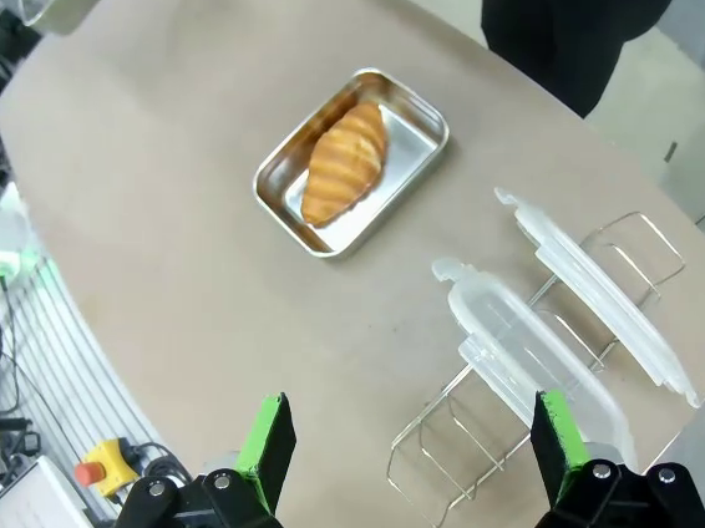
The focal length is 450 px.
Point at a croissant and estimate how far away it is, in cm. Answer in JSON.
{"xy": [349, 156], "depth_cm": 43.8}
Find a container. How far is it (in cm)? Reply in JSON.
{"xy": [419, 131], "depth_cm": 47.1}
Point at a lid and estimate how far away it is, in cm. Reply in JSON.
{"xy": [496, 353], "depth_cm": 26.7}
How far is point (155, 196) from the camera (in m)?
0.525
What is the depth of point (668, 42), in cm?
132.3
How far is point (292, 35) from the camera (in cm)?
53.0
